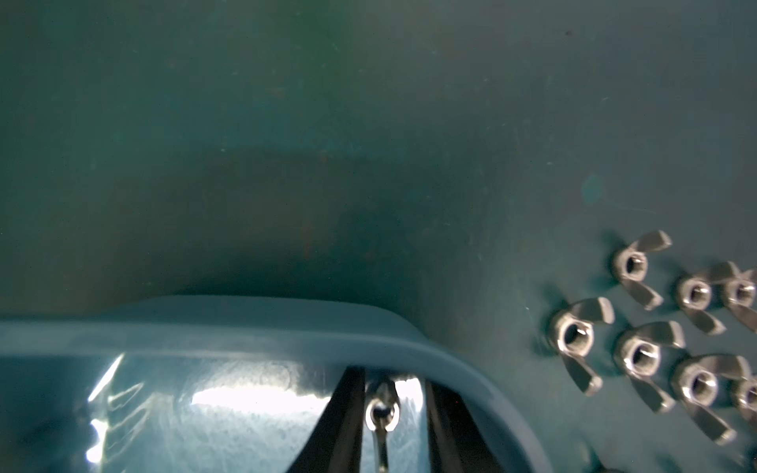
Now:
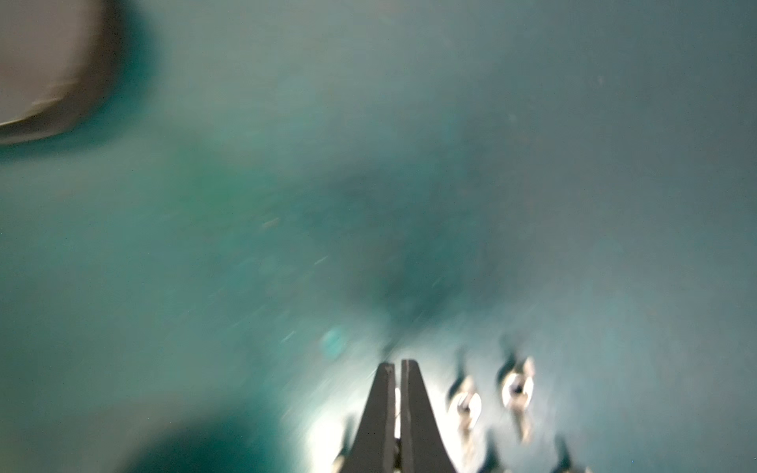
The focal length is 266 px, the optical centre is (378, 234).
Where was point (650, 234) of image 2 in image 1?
out of view
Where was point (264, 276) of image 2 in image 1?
[548, 95]
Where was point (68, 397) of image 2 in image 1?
[265, 136]
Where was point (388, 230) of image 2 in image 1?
[676, 106]
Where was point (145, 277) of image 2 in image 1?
[405, 34]
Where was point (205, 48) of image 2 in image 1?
out of view
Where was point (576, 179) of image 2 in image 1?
out of view
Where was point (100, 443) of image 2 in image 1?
[301, 205]
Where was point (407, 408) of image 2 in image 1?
moved
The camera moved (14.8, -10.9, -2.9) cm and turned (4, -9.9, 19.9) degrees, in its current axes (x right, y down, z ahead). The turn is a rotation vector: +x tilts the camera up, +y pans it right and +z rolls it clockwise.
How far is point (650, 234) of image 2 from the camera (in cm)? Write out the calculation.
Match in image 1: out of view, so can't triangulate
Estimated depth ≈ 14.2 cm
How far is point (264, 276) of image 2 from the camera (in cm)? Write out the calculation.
Match in image 1: (548, 95)
Lens distortion: small, but non-square pixels can throw off triangulation
Estimated depth ≈ 15.4 cm
